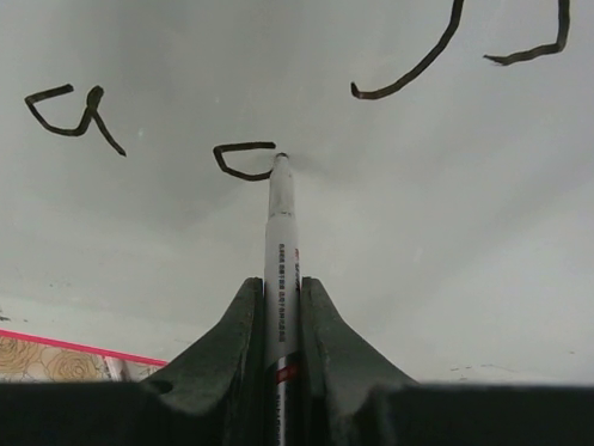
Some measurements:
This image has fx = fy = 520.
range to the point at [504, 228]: 201mm.
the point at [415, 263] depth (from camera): 219mm.
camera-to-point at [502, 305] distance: 240mm.
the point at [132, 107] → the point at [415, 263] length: 128mm.
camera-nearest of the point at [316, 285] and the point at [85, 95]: The point at [316, 285].
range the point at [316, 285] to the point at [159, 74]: 79mm.
